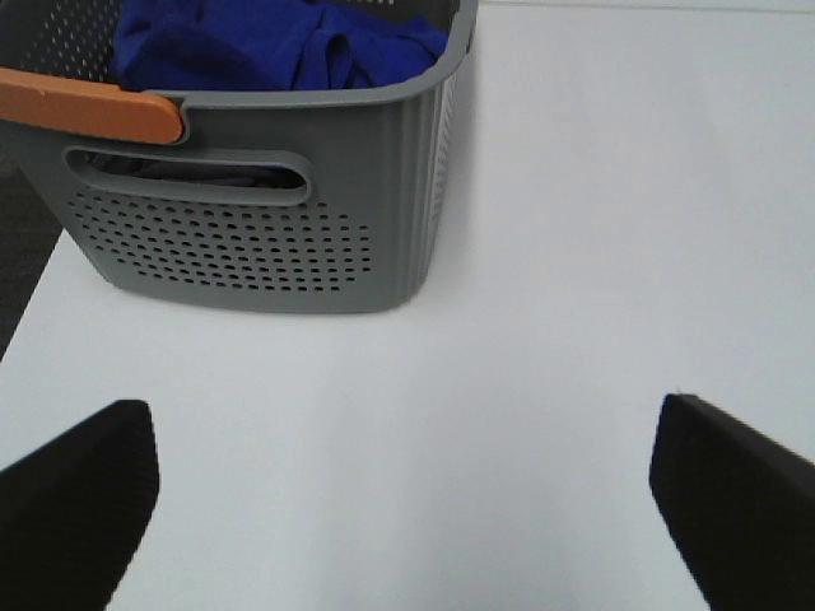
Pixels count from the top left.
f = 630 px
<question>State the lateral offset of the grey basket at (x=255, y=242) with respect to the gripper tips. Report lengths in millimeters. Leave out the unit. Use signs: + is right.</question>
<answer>-81</answer>
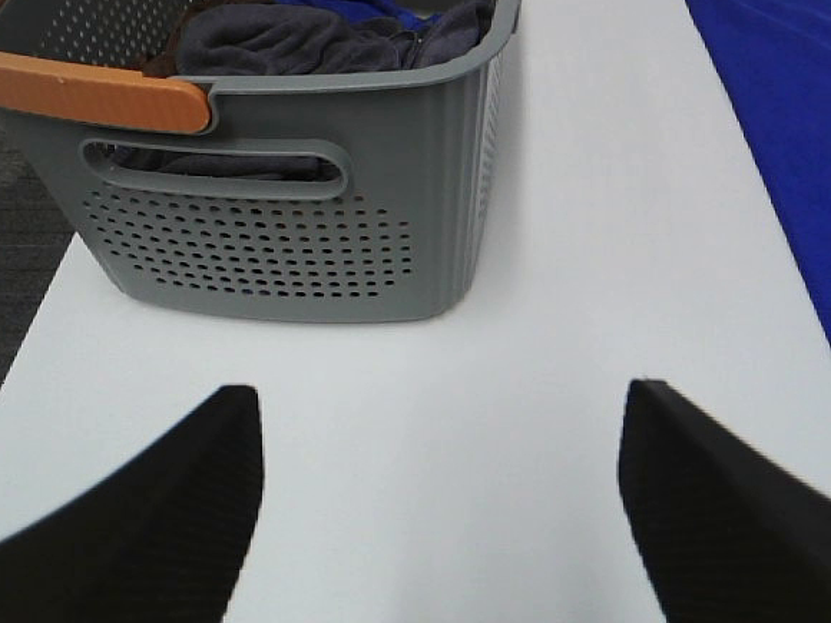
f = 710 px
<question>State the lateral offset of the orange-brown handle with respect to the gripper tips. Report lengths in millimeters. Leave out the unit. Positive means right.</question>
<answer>-131</answer>
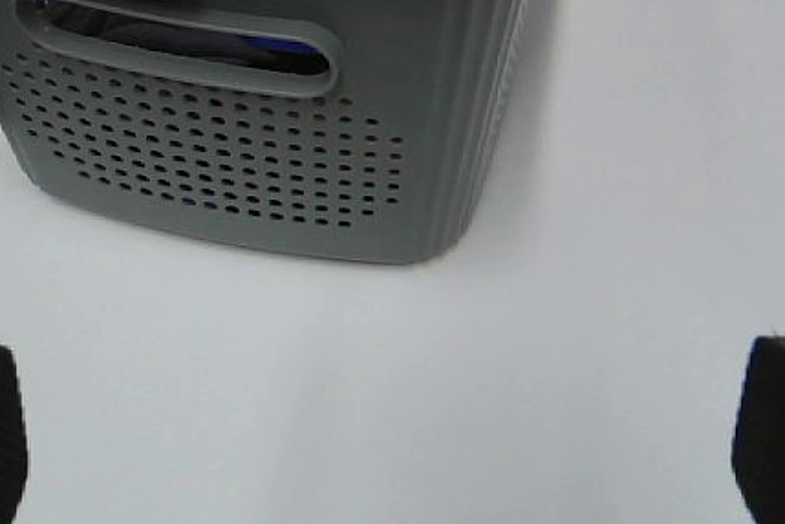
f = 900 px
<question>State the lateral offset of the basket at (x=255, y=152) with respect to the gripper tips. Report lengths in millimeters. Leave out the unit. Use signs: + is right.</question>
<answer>-48</answer>
